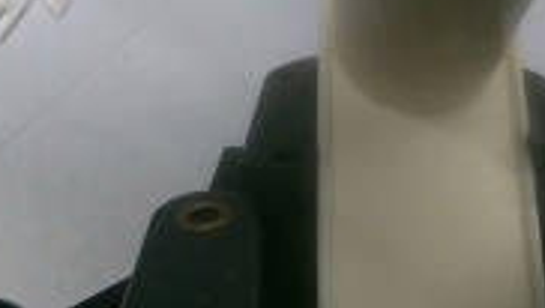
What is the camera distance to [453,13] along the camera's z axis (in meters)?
0.077

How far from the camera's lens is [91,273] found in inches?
7.54

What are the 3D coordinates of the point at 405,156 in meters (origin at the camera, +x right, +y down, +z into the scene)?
(0.018, 0.000, 0.085)

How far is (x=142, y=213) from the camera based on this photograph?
20.2 cm

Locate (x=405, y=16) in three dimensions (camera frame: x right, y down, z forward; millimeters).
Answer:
(17, -17, 80)

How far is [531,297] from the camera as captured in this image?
0.075 m

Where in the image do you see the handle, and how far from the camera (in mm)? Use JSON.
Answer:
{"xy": [432, 246], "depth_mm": 79}

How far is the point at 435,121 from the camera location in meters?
0.087

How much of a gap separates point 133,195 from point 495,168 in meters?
0.141

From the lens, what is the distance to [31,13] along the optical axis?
9.17 inches

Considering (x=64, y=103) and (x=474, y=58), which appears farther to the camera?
(x=64, y=103)

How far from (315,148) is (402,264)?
0.019 m

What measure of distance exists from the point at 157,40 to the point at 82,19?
0.088 feet

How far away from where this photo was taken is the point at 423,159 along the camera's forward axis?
84 millimetres

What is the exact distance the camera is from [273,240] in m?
0.080

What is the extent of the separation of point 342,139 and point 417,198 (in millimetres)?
13
